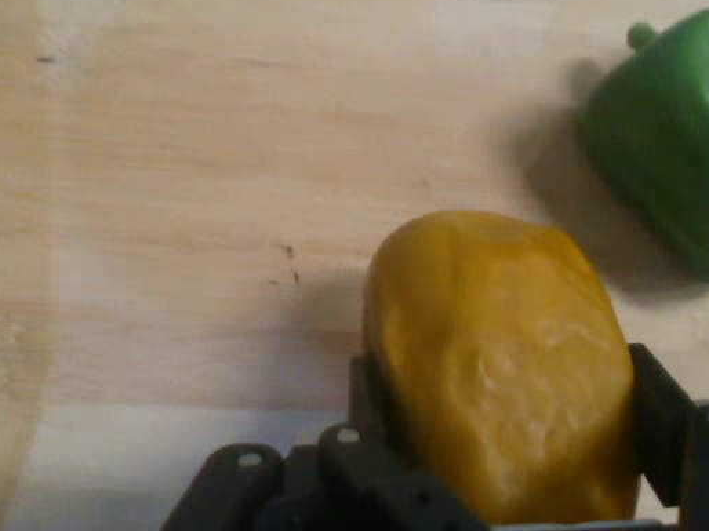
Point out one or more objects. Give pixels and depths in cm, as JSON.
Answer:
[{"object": "wooden cutting board", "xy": [181, 171], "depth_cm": 25.9}, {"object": "green bell pepper", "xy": [697, 131], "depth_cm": 22.3}]

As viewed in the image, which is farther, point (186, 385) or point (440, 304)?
point (186, 385)

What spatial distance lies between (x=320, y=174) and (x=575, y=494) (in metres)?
0.143

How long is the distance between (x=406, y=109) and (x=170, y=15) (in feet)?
0.270

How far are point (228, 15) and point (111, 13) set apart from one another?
0.037 meters

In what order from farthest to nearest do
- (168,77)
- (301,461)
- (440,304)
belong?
(168,77) → (440,304) → (301,461)

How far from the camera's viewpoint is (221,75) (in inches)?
10.57

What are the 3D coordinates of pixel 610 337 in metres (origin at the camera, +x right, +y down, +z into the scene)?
(0.051, 0.014, 0.168)

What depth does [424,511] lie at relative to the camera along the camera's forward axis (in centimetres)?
10.8

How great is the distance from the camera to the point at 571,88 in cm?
28.4

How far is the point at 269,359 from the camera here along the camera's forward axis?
250mm

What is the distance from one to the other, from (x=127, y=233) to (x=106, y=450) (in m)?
0.064

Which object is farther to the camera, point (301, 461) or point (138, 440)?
point (138, 440)

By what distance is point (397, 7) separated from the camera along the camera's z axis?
0.925ft

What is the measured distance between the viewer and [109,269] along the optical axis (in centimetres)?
25.0

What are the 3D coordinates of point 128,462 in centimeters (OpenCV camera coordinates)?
(-6.4, 5.6, 23.9)

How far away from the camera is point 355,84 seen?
0.898 ft

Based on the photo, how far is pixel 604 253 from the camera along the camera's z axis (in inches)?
10.70
